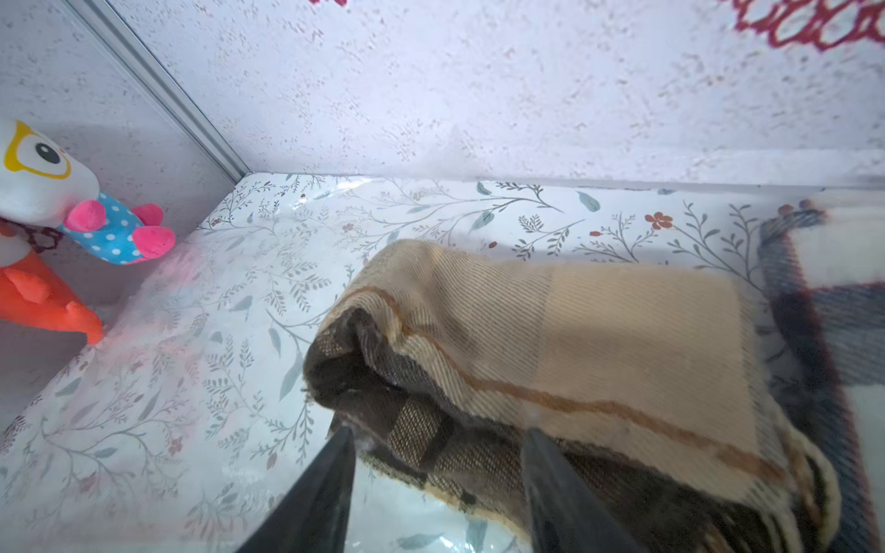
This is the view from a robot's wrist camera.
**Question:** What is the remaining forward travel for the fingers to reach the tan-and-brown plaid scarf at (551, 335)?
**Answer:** 85 mm

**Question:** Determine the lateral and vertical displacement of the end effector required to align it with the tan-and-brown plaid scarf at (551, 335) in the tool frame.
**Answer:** 65 mm to the right and 24 mm down

